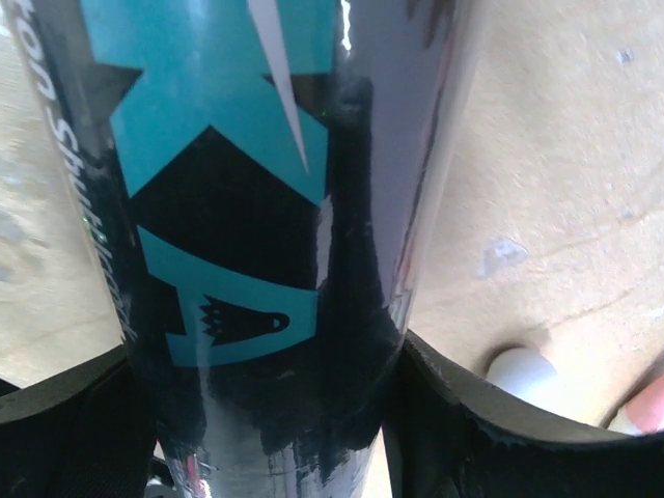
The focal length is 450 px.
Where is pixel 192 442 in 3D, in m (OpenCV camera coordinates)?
(-0.030, 0.041, 0.092)

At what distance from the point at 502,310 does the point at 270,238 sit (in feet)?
0.44

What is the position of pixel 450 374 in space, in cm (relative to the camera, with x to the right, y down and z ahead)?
(2.6, 2.7, 9.8)

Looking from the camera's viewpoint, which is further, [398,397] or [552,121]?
[552,121]

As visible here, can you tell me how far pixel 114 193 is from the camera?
0.193ft

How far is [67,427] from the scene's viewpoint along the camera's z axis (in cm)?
5.9

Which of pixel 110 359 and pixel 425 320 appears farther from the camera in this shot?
pixel 425 320

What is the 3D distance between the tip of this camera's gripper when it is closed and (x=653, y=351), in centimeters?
16.9

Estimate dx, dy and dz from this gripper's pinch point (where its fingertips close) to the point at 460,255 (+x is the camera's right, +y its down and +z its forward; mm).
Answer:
(58, -24, 3)

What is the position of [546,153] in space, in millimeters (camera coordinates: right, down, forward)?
(60, -27, 129)

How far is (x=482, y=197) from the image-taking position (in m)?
0.14

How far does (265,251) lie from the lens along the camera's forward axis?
62 mm

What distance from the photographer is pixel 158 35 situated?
4.6cm

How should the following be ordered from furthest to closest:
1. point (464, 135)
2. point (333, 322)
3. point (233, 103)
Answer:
point (464, 135) > point (333, 322) > point (233, 103)

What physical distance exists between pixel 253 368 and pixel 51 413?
0.03m

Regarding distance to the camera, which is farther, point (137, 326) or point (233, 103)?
point (137, 326)

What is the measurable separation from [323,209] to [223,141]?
16 mm

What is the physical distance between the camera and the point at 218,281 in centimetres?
6.4

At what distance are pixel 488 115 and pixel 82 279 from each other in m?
0.13

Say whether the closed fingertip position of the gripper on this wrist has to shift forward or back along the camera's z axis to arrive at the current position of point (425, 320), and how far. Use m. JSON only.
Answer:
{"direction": "forward", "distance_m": 0.022}

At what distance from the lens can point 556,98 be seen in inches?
4.68

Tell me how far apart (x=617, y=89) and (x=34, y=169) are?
6.02 inches

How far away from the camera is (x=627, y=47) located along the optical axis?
0.370ft

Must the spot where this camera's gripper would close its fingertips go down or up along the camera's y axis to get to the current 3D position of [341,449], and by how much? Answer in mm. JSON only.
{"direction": "down", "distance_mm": 19}

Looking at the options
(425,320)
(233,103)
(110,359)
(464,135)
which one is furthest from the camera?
(425,320)

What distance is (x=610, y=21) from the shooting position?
108mm
